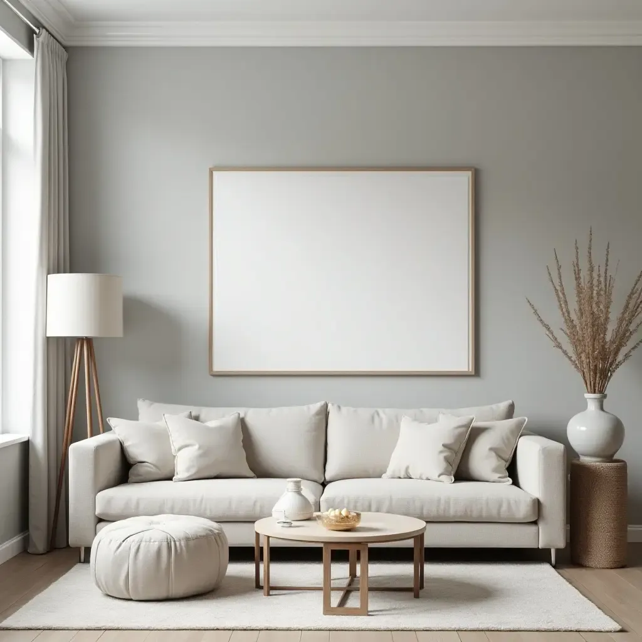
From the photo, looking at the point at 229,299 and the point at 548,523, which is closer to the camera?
the point at 548,523

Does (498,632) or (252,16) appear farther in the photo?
(252,16)

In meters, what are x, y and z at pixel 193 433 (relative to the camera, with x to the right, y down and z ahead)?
(-0.72, 0.64, 4.47)

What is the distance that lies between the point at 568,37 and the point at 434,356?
2.22 m

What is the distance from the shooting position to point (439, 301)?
5.08 metres

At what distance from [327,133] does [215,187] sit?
80cm

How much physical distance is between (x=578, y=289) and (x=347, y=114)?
183cm

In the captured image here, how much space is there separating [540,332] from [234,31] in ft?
9.05

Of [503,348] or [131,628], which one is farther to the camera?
[503,348]

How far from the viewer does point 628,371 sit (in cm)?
505

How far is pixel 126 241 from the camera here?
5.14 m

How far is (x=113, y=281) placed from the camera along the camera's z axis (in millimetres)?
4703

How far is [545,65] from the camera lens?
511 centimetres

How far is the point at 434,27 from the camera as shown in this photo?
199 inches

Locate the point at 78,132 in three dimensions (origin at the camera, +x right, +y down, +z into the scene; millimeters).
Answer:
(-1584, -1229, 5156)

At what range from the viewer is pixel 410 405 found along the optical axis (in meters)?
5.08

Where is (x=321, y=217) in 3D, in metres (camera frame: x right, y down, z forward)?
(0.00, -0.67, 5.11)

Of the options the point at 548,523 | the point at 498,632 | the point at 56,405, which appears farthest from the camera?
the point at 56,405

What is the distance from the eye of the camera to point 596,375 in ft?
14.7

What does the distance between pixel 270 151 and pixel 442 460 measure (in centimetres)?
225

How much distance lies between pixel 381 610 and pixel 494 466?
1.30m

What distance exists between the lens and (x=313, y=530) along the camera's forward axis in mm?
3496

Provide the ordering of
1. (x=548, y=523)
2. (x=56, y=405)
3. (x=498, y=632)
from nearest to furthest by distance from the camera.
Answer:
(x=498, y=632)
(x=548, y=523)
(x=56, y=405)
